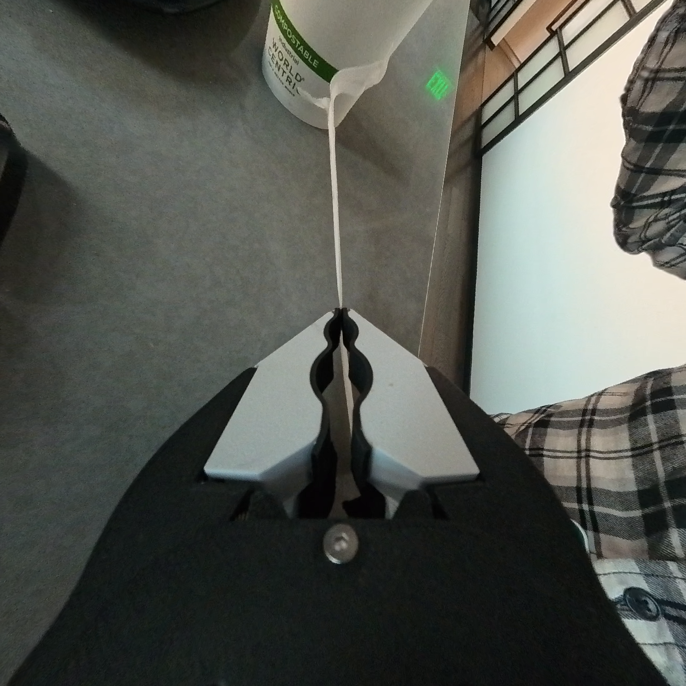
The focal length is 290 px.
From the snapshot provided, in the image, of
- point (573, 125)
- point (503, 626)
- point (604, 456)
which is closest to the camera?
point (503, 626)

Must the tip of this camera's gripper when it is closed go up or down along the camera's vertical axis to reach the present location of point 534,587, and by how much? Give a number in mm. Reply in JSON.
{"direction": "down", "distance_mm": 53}

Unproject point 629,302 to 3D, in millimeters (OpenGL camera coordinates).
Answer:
(1343, 192, -1348)

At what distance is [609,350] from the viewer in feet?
4.37

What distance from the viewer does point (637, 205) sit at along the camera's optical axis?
288 millimetres

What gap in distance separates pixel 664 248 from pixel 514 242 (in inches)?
81.17

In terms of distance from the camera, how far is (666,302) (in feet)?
4.08

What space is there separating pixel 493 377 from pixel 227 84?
74.10 inches

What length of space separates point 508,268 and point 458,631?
7.602ft

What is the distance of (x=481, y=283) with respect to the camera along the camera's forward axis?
2124 millimetres

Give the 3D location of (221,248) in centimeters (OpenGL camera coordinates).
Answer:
(-6.1, 4.7, -14.4)

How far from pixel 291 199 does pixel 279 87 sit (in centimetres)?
7.8

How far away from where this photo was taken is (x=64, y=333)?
10.3 centimetres

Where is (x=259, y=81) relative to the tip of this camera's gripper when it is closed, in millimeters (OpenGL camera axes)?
(-54, 153, -34)

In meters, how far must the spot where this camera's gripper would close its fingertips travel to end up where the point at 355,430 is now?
0.09

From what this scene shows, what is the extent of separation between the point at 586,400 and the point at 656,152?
234mm

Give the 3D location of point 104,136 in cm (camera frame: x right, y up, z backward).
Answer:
(-10.6, 9.2, -12.8)

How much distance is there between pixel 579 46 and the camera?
7.692 ft

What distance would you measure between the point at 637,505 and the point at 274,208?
24.3 cm

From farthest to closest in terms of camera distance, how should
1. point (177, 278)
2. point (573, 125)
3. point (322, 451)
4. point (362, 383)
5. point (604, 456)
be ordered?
point (573, 125)
point (604, 456)
point (177, 278)
point (362, 383)
point (322, 451)

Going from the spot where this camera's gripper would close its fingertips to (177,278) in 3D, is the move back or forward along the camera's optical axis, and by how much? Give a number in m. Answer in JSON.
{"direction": "back", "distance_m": 0.023}

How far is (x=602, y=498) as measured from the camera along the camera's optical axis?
0.501 ft

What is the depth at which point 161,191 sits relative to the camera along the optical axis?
135 millimetres

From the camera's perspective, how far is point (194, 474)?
0.209 ft

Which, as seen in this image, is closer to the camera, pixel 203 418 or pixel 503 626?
pixel 503 626

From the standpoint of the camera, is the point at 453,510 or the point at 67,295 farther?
the point at 67,295

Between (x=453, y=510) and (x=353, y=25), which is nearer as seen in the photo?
(x=453, y=510)
